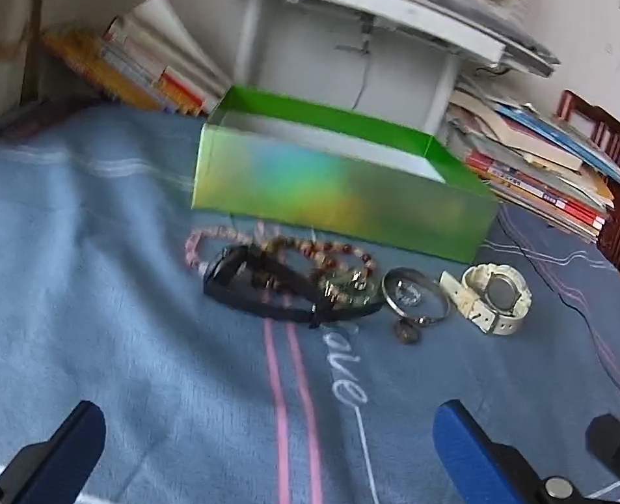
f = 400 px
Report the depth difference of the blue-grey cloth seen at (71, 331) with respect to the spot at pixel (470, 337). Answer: Roughly -3.8 in.
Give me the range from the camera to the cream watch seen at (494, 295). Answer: Roughly 12.6 in.
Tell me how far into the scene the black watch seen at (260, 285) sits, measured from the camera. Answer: Roughly 10.4 in.
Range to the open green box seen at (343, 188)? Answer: Roughly 13.0 in.
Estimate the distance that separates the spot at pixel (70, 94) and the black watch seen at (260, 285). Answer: Roughly 19.4 in.
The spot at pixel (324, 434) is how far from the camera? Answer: Roughly 7.2 in.
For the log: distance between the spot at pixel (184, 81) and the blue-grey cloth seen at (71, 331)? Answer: Roughly 17.2 in.
